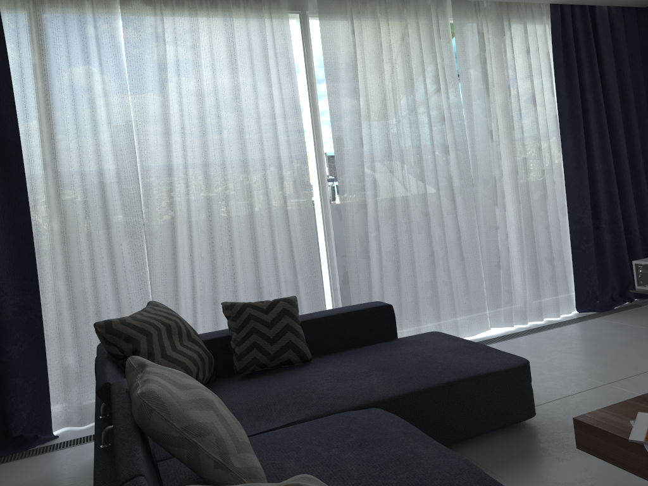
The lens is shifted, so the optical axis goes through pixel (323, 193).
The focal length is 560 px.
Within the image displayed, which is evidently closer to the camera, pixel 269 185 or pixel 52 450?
pixel 52 450

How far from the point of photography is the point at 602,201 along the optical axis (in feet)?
15.4

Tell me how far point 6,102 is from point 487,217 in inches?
131

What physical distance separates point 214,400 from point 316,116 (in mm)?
2585

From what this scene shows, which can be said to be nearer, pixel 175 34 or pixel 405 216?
pixel 175 34

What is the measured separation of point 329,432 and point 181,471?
0.51 m

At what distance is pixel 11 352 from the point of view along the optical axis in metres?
3.02

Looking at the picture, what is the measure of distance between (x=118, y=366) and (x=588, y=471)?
6.22 ft

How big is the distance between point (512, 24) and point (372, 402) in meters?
3.45

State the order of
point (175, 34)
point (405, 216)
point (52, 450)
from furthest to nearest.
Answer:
1. point (405, 216)
2. point (175, 34)
3. point (52, 450)

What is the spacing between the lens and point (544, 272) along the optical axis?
4.50 meters

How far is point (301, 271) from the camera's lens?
3.78 meters

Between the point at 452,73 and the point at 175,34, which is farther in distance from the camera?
the point at 452,73

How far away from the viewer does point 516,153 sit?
4.39m

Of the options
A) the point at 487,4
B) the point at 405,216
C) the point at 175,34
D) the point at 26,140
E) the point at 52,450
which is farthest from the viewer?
the point at 487,4

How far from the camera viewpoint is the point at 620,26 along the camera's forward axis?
16.1 feet

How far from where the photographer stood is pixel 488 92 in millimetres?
4295

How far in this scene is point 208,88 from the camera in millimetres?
3631

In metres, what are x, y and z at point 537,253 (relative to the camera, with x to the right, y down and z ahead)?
(1.72, 0.49, 4.49)

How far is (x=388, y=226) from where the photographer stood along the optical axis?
397cm

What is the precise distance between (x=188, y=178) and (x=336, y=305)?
135cm

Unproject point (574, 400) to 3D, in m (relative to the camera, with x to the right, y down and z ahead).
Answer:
(1.26, 1.04, 2.81)

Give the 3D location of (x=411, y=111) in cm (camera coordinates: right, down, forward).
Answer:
(63, -59, 407)
